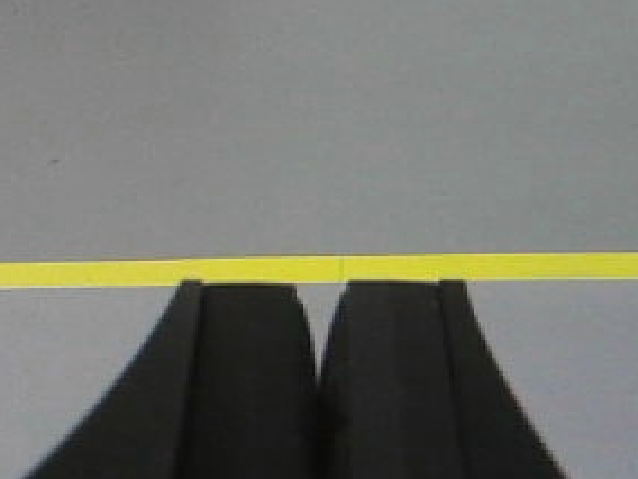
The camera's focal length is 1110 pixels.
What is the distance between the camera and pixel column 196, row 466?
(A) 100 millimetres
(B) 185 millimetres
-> A
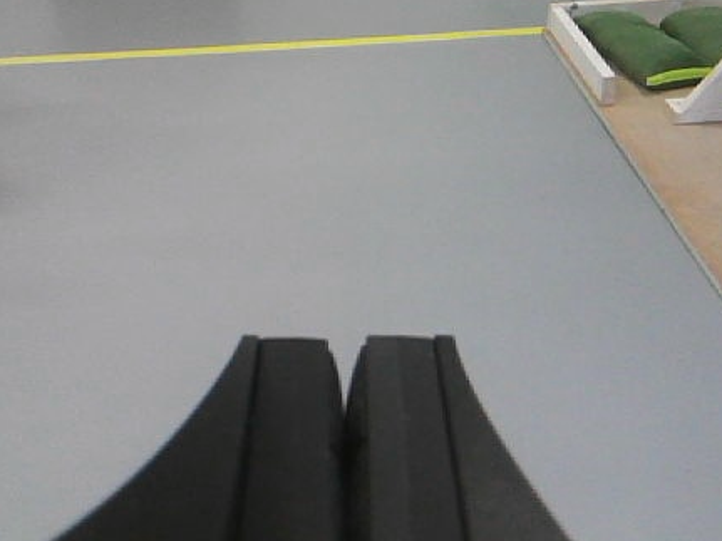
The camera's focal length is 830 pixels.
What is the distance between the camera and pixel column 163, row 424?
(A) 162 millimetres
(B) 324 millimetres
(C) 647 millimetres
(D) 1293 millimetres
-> D
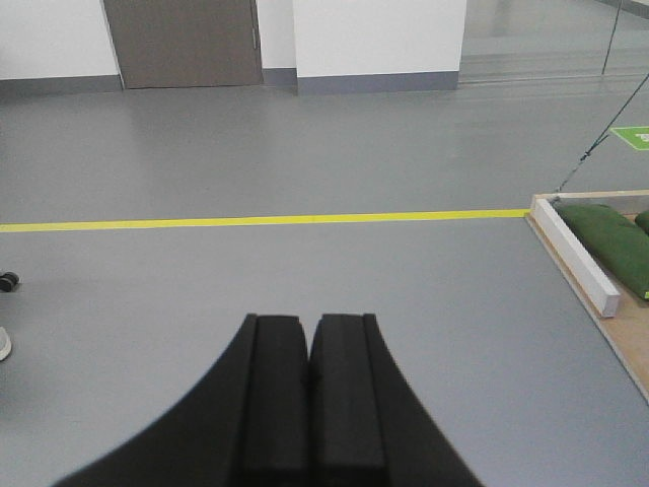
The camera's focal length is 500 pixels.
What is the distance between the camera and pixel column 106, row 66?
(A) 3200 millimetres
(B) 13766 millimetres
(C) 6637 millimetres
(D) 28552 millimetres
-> A
